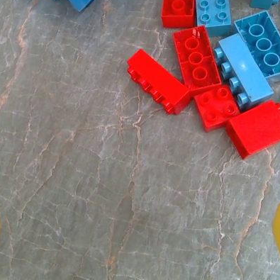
From the fingertips, the distance to the red brick @ (157, 81) comes to 17.1 cm.
